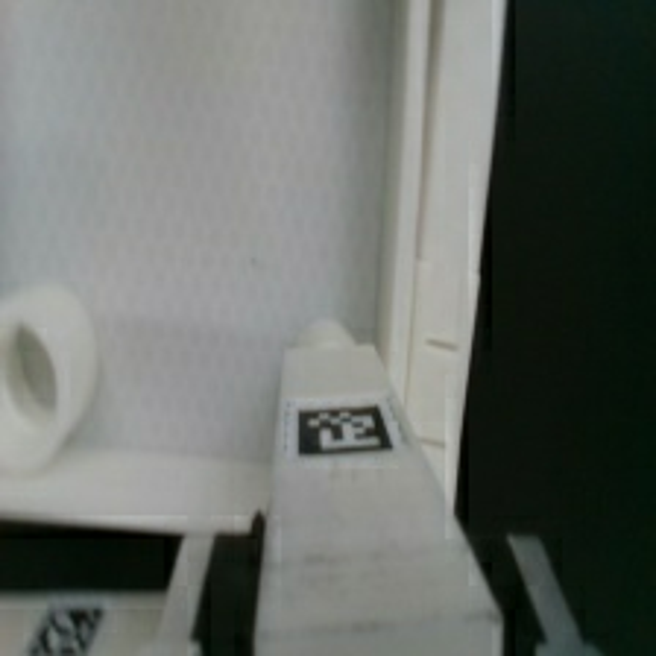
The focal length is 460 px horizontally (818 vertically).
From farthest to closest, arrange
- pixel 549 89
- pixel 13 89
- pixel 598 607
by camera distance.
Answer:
pixel 598 607, pixel 549 89, pixel 13 89

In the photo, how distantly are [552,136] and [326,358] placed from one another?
0.115 m

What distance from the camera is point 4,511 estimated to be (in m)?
0.157

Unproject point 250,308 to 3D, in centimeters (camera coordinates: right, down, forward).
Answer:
(-3.2, -0.3, 18.0)

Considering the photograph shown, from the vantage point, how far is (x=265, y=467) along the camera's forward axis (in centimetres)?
18.6

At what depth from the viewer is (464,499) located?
0.201 metres

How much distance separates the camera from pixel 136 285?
0.175 metres

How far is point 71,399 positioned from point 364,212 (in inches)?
4.35

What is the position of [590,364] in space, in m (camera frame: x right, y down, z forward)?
(0.111, 0.010, 0.200)

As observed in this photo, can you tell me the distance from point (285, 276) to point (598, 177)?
0.130 meters

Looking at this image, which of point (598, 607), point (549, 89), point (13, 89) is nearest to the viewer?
point (13, 89)

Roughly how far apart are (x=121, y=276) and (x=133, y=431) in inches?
1.34

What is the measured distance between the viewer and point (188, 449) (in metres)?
0.183

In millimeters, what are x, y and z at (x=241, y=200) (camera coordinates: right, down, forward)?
(-34, -26, 175)

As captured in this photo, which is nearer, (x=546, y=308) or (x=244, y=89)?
(x=244, y=89)

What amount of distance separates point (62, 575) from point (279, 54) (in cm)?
14.5

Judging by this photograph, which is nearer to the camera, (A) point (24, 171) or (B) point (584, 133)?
(A) point (24, 171)

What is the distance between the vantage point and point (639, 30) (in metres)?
0.186

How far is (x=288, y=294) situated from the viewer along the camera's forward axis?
0.593 ft

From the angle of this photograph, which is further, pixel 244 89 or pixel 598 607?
pixel 598 607

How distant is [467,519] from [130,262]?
15.0cm

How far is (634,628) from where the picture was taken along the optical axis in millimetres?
219

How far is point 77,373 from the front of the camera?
0.528ft
